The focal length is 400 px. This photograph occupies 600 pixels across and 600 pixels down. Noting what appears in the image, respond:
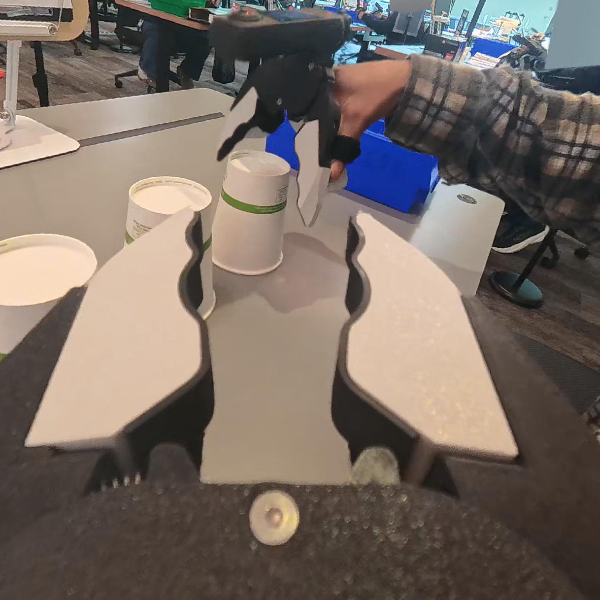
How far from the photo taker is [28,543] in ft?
0.162

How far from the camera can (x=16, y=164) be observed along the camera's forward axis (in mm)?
475

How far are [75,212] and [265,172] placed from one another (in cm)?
23.7

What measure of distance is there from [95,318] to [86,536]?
0.141ft

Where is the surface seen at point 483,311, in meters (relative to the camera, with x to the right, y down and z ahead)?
(0.040, 0.001, 0.091)

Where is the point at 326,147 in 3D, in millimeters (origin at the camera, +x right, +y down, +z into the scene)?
(22, -133, 325)

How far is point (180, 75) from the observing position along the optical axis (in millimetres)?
2995

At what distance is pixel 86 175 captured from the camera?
1.628 feet

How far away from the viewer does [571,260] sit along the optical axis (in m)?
2.351

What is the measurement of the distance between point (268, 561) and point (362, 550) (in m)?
0.011

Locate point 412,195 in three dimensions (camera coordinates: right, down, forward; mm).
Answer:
(168, -164, 594)

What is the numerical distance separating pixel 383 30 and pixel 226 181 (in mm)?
4242

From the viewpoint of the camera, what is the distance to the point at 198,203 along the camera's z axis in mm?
295

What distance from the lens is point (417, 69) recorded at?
33.7cm

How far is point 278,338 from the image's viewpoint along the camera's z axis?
364 mm

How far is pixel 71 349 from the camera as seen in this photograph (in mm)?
75

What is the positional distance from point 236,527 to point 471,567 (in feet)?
0.090
